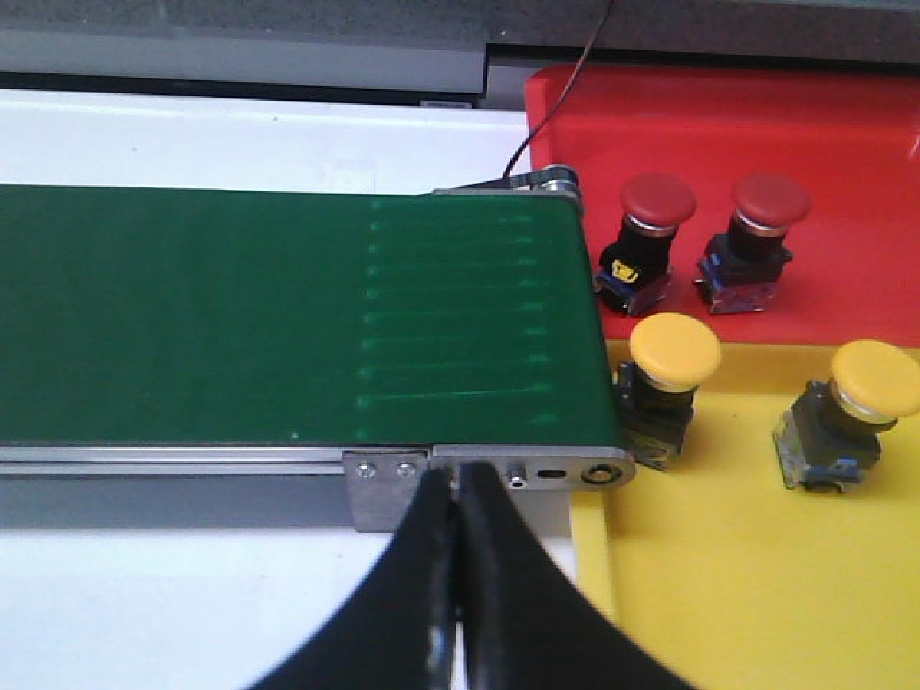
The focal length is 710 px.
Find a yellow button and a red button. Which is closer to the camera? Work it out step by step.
Yellow button: at (672, 345), depth: about 29.7 cm
Red button: at (656, 200), depth: about 35.5 cm
Depths: 29.7 < 35.5
Closer to the camera: yellow button
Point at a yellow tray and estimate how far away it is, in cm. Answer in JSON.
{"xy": [752, 582], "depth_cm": 31.1}
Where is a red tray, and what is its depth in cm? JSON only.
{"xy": [841, 132], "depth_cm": 52.9}
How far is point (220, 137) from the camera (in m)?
0.508
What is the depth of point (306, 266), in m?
0.330
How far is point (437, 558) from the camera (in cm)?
8.4
